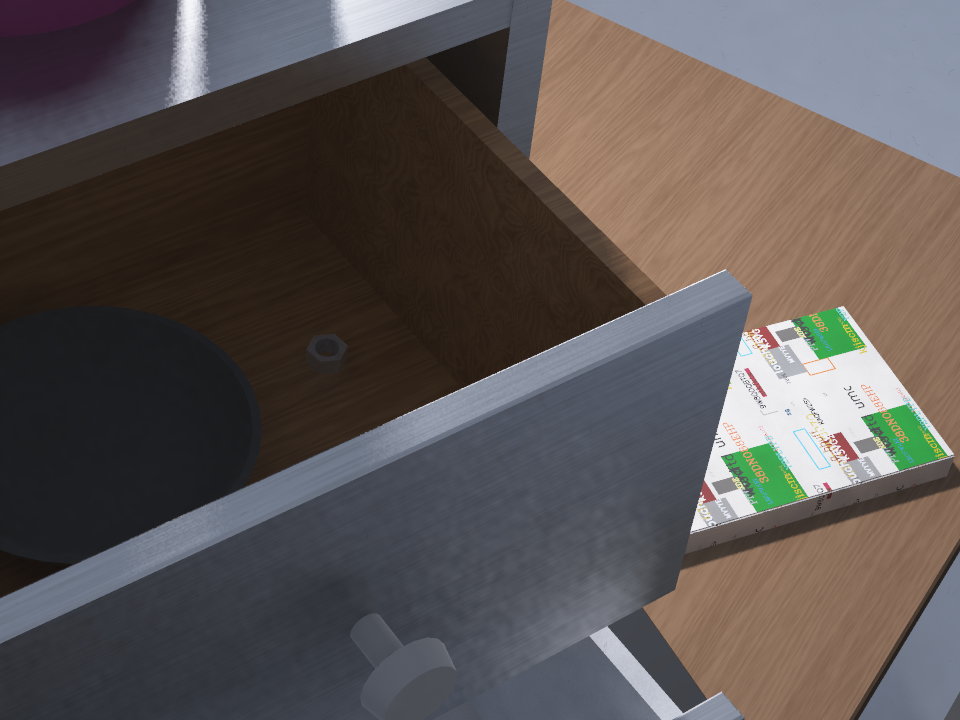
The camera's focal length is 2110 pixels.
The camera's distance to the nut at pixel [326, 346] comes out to 0.75m.
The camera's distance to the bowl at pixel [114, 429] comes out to 0.71m.
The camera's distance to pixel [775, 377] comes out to 1.43m.
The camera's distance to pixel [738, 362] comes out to 1.43m.
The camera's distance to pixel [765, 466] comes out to 1.37m.
